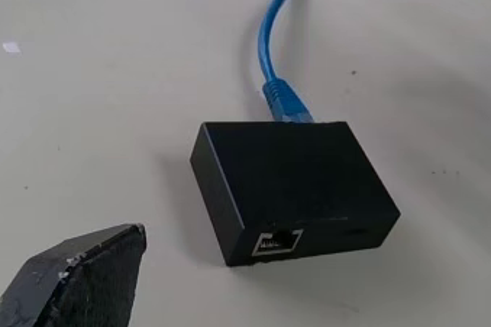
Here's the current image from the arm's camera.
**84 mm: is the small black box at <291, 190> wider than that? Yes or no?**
no

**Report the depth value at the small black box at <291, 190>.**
173 mm

